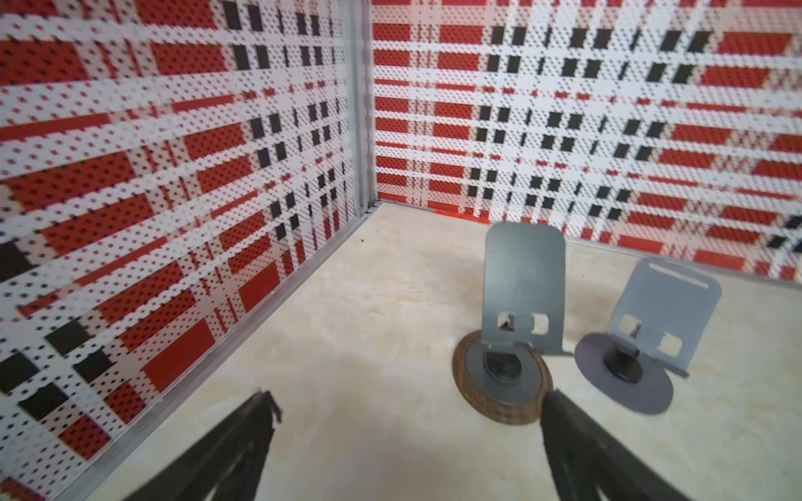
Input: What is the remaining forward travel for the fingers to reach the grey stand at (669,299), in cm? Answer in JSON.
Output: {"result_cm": 13.4}
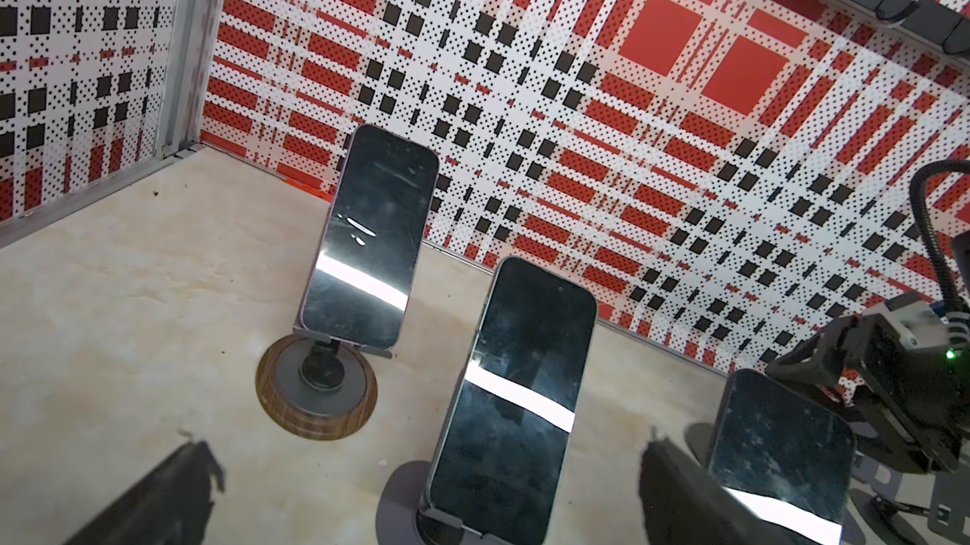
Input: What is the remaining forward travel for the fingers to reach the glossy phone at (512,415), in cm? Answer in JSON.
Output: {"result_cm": 12.5}
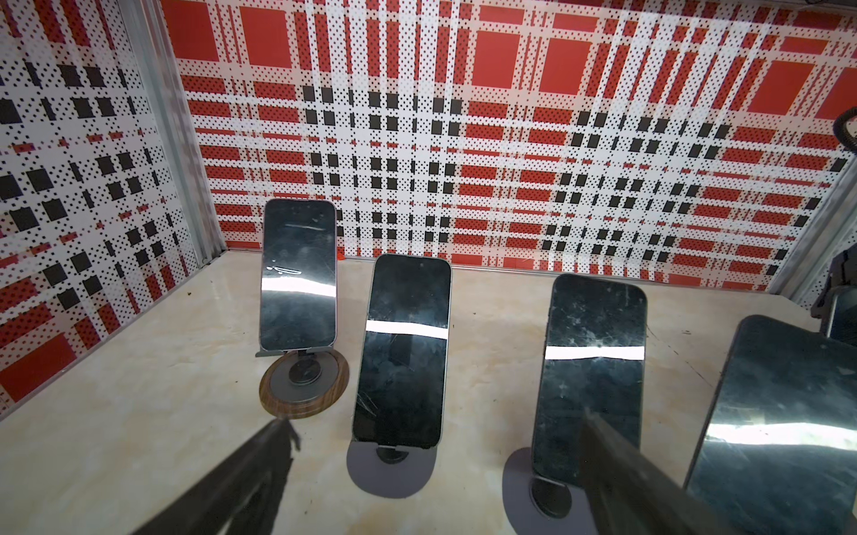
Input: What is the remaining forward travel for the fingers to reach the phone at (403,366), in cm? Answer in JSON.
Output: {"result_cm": 12.4}
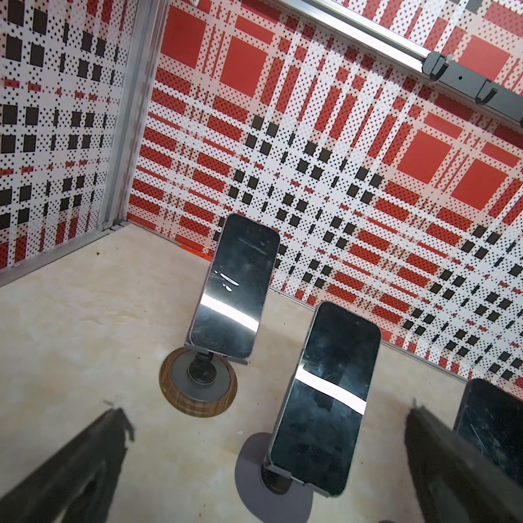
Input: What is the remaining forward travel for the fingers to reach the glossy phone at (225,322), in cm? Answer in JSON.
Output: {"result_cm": 19.7}
